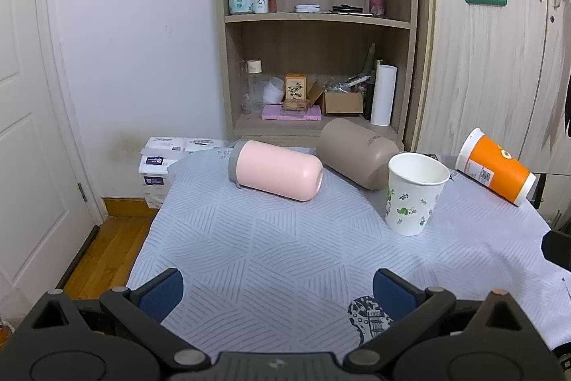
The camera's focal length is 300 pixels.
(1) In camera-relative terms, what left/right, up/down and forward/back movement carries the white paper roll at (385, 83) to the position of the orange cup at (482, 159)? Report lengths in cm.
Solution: Right by 2 cm / down by 26 cm / back by 36 cm
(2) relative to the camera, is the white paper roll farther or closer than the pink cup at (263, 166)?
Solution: Farther
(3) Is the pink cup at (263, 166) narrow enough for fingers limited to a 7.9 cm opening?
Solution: Yes
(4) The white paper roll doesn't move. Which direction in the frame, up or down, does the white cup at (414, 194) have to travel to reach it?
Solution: Up
